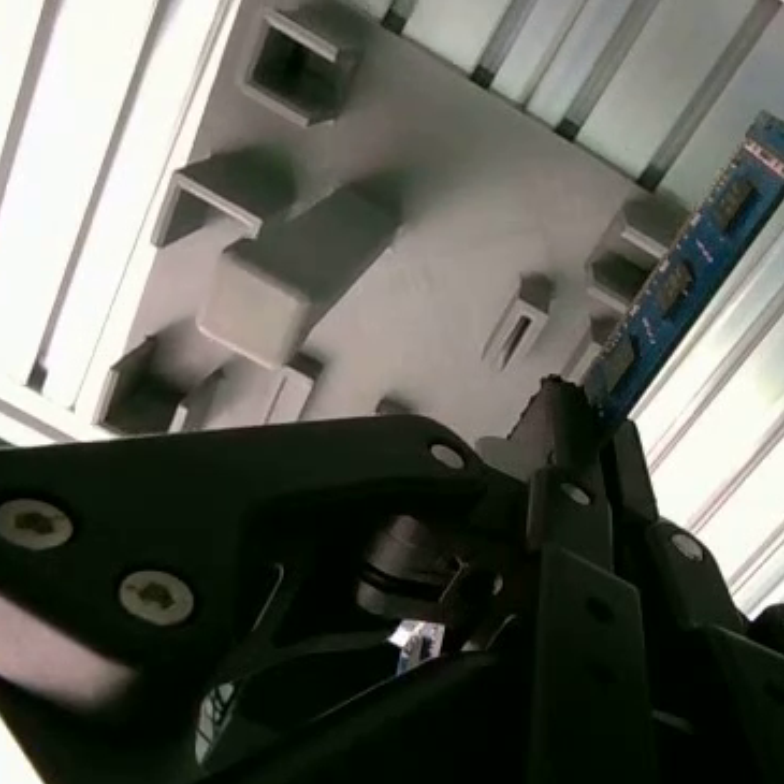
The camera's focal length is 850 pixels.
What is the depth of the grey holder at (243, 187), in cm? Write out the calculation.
Real size ≈ 5.2 cm
Edge pixels: (166, 201), (293, 189)
Size in the image = √((293 - 166)² + (201 - 189)²) = 128 px
Depth = focal length · real size / size in the image = 850 · 5.2 / 128 = 34.5 cm
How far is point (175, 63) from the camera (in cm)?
34.1
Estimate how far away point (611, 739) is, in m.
0.08
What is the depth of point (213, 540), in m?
0.08
